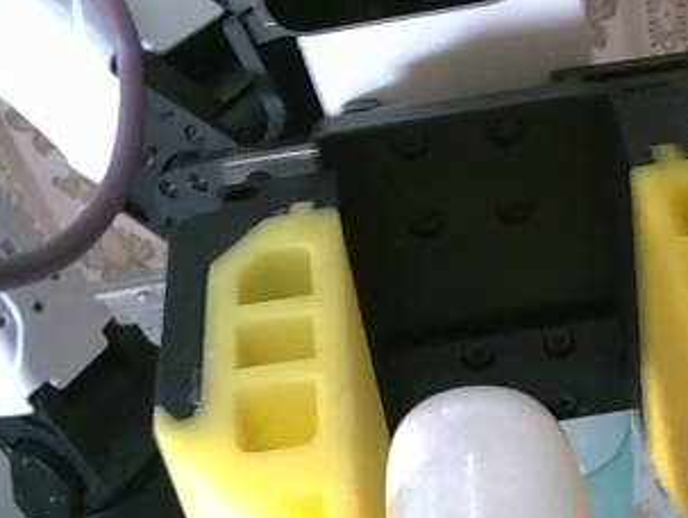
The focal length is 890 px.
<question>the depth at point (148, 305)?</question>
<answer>77.7 centimetres.</answer>
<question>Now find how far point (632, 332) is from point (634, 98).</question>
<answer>4.0 centimetres.</answer>
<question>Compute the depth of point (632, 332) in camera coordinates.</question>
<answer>14.9 centimetres.</answer>
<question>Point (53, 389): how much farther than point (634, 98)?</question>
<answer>29.6 centimetres.</answer>
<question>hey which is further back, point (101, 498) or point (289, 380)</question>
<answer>Point (101, 498).</answer>
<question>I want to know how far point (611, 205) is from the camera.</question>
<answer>14.9 centimetres.</answer>
